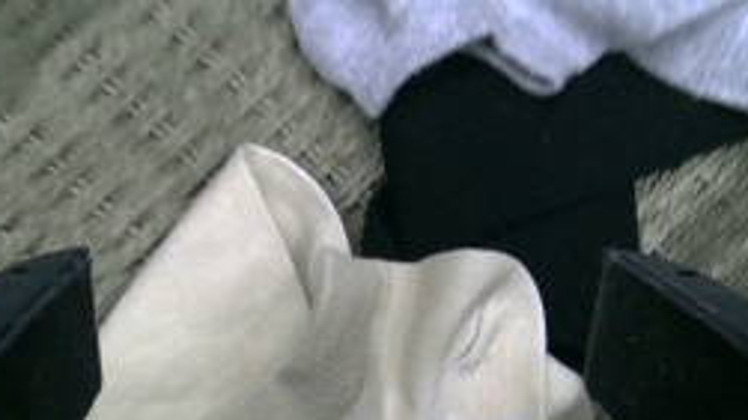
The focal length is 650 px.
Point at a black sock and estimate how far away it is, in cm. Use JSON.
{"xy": [540, 171], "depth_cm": 17.0}
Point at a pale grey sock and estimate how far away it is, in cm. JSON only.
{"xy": [600, 1], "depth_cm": 16.1}
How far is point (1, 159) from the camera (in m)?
0.189
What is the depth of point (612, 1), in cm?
16.0
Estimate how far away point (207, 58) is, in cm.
18.9
